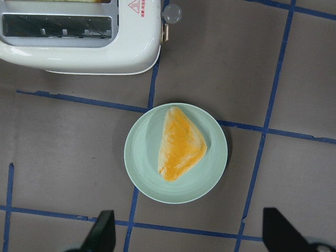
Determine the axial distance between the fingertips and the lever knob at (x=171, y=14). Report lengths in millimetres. That'd be 164 millimetres.
